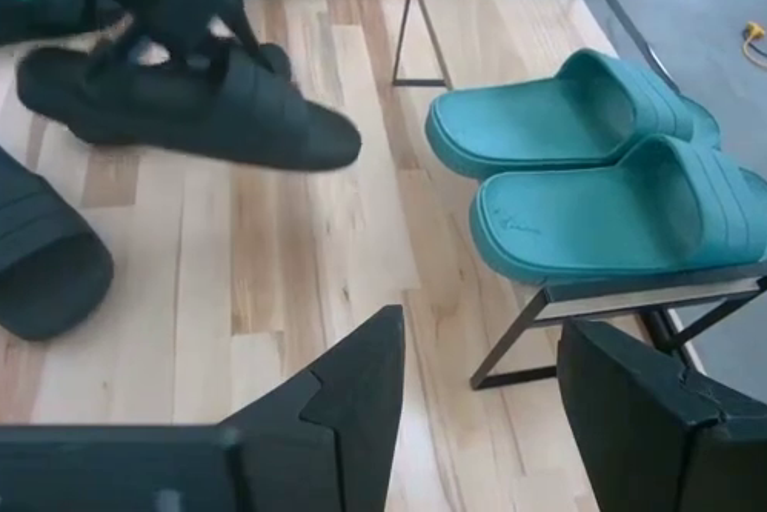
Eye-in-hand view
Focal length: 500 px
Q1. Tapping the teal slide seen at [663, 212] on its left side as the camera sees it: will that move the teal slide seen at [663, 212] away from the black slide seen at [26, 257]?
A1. yes

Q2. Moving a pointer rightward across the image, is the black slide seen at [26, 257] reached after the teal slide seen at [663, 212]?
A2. no

